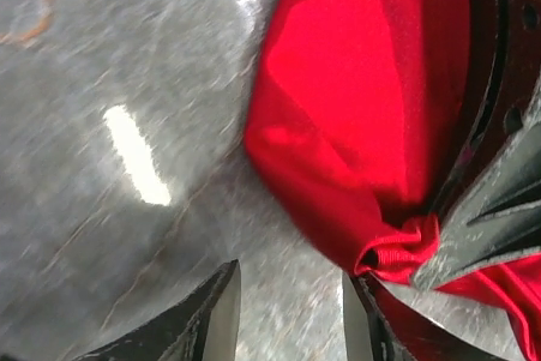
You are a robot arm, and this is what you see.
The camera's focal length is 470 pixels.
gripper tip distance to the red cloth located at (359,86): 72 millimetres
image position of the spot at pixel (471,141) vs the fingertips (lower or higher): higher
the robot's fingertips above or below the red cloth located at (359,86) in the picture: below
